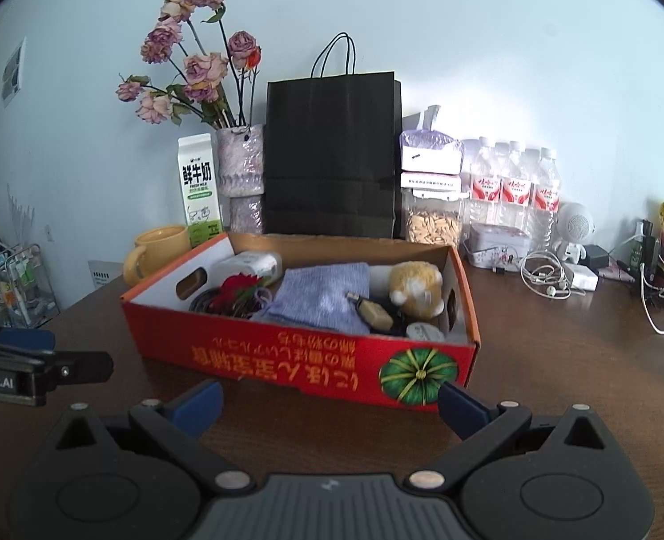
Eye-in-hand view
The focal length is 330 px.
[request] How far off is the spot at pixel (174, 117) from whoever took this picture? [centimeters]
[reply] 57.2 cm.
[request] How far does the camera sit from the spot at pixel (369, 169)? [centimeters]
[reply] 56.1 cm.
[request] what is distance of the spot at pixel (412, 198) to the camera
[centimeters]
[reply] 54.7 cm, roughly.
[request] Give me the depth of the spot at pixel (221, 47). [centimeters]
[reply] The camera is 64.4 cm from the spot at pixel (221, 47).
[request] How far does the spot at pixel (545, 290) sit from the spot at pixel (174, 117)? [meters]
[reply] They're about 0.754 m apart.
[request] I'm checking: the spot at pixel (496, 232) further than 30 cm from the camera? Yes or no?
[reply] Yes
